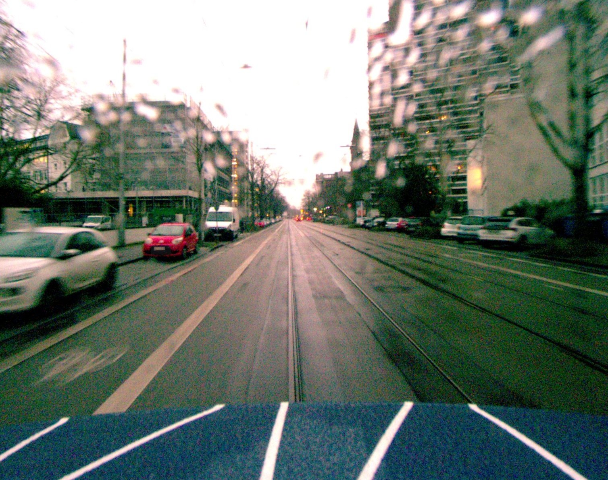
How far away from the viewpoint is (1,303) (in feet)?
17.5

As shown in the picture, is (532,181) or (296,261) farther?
(532,181)

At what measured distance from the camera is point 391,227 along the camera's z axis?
3652 cm

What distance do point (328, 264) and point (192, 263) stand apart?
212 inches

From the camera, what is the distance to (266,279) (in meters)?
9.96

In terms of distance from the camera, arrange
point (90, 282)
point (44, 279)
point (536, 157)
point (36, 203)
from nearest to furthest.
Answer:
point (44, 279), point (90, 282), point (36, 203), point (536, 157)

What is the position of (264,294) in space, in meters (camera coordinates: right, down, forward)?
(-0.90, 1.19, 8.03)

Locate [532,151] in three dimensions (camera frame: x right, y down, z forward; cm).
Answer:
(1963, -777, 3251)

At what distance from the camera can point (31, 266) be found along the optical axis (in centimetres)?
600

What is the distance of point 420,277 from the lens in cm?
1011

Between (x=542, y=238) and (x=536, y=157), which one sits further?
(x=536, y=157)

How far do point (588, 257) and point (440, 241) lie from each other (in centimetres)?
1067

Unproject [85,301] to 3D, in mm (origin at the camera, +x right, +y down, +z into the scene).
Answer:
(-4691, 1305, 7668)

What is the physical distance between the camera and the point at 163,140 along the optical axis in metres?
57.4

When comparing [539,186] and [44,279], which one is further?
[539,186]

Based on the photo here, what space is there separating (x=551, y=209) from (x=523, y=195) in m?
6.94

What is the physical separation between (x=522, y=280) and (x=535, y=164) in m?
27.8

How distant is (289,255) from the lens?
15.8 meters

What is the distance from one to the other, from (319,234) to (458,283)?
81.8ft

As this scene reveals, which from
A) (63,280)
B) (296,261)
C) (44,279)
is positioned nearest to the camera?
(44,279)

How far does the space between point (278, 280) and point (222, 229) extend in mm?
15734

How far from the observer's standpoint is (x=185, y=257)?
14486 mm

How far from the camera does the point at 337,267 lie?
12336mm
